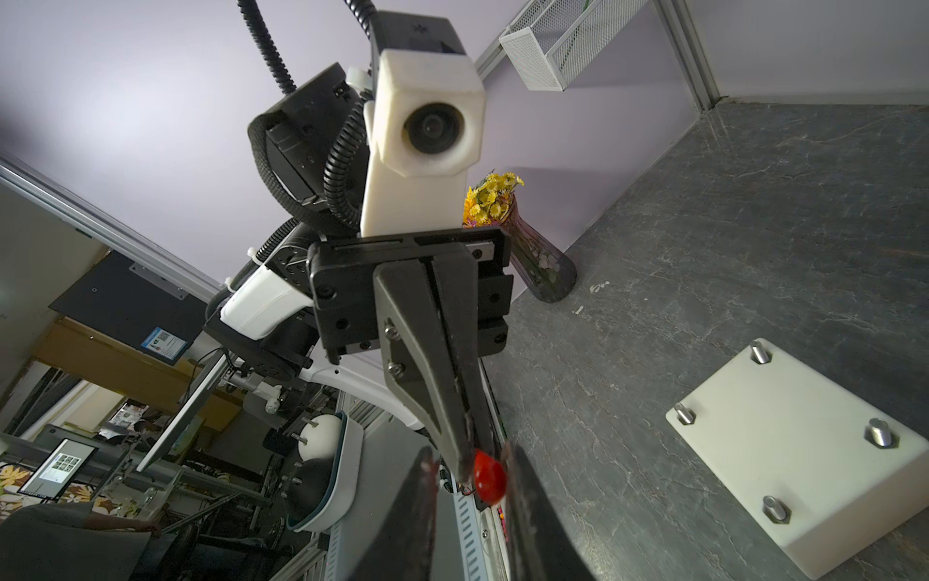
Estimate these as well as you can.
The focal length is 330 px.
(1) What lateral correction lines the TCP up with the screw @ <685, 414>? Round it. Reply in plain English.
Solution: For the fingers to line up with the screw @ <685, 414>, the hand should shift 8 inches to the right.
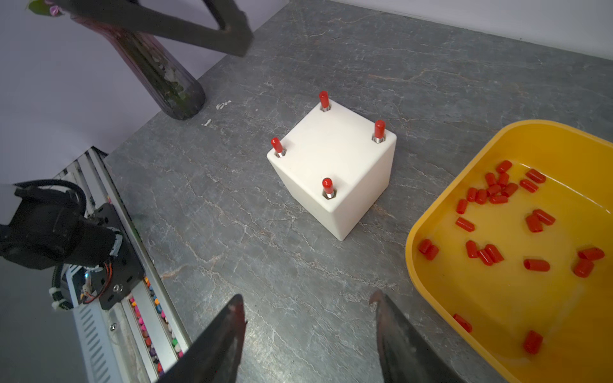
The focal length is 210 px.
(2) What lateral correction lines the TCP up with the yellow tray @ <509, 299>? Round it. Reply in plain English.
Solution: For the fingers to line up with the yellow tray @ <509, 299>, the hand should shift 9 inches to the right.
